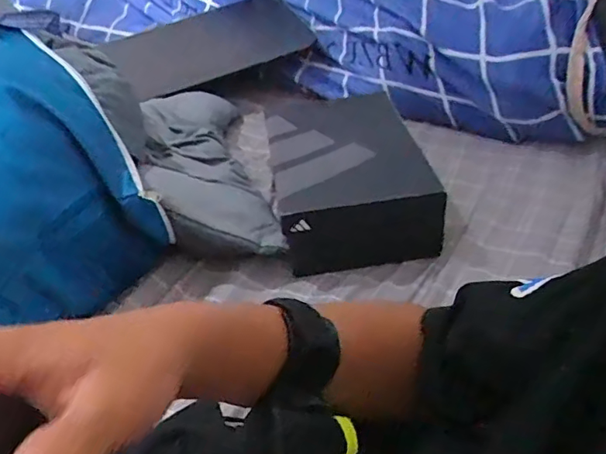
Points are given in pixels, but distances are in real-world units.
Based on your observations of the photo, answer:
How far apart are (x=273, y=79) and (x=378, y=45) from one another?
237mm

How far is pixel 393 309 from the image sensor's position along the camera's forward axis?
1.216 feet

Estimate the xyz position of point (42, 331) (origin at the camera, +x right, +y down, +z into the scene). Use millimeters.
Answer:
(-101, 41, 206)

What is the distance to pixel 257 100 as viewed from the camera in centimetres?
113.7

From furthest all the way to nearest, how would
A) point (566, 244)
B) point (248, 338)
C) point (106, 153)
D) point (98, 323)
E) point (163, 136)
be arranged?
point (163, 136)
point (566, 244)
point (106, 153)
point (248, 338)
point (98, 323)

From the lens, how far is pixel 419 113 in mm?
1047

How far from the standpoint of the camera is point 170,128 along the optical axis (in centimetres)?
98.0

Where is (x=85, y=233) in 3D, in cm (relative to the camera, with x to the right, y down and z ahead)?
(-26.4, 0.8, 64.6)

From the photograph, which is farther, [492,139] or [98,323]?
[492,139]

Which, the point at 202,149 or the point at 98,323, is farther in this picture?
the point at 202,149

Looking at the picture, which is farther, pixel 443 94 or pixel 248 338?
pixel 443 94

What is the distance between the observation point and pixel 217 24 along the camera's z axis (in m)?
1.481

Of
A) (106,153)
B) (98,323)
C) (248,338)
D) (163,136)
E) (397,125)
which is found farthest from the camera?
(163,136)

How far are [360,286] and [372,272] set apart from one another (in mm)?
38

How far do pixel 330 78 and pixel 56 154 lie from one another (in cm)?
66.6

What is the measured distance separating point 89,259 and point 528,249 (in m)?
0.597

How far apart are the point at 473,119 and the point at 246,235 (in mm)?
533

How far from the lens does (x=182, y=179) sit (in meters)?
0.805

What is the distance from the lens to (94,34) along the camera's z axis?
4.825ft

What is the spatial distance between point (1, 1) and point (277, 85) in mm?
667

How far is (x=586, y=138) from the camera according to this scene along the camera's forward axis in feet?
3.249

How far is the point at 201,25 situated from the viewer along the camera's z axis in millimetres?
1484

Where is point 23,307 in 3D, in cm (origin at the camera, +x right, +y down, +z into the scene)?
(-30.1, 8.6, 57.3)
